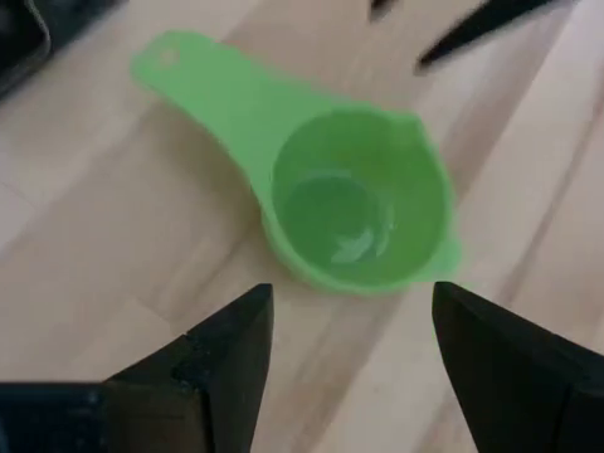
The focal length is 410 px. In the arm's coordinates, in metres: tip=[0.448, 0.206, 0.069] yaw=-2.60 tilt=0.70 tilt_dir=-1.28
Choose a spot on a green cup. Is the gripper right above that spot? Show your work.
Green cup: pixel (337, 159)
Where the gripper would land: (305, 320)
Gap right in the image ≈ 0.012 m
Gap up in the image ≈ 0.068 m
Image right, in the arm's axes = (cos(yaw), sin(yaw)) = (cos(-2.60), sin(-2.60)) = (-0.857, -0.516)
Image up, in the arm's axes = (-sin(yaw), cos(yaw)) = (0.516, -0.857)
Move = gap right × image right + gap up × image up = 0.012 × (-0.857, -0.516) + 0.068 × (0.516, -0.857) = (0.025, -0.064) m
Target = tip + move = (0.448, 0.206) + (0.025, -0.064) = (0.473, 0.142) m
Distance to move = √(0.025² + (-0.064)²) = 0.069 m
Lined up (within 0.02 m)? 0.069 ≥ 0.02, so no
